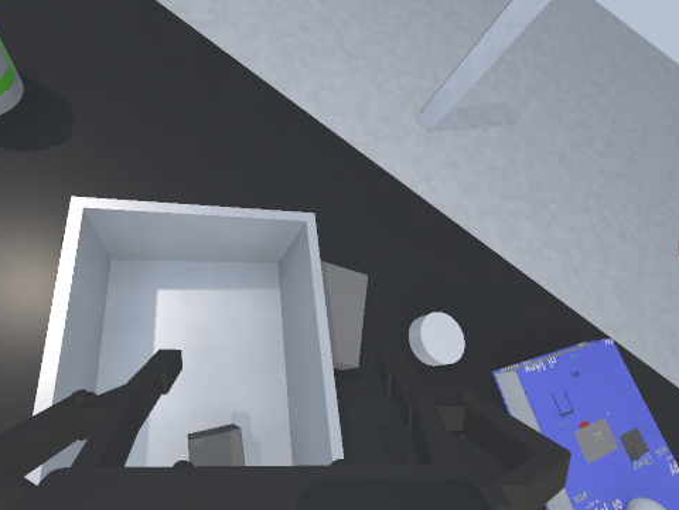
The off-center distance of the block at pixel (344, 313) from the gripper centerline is 0.045 m to the right.
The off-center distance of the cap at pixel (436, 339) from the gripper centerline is 0.127 m to the right.
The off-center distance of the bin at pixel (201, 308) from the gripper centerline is 0.063 m to the left.
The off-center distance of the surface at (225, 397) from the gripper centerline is 0.042 m to the left.
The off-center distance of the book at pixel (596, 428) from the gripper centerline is 0.266 m to the right.
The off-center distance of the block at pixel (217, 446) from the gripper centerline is 0.037 m to the left.
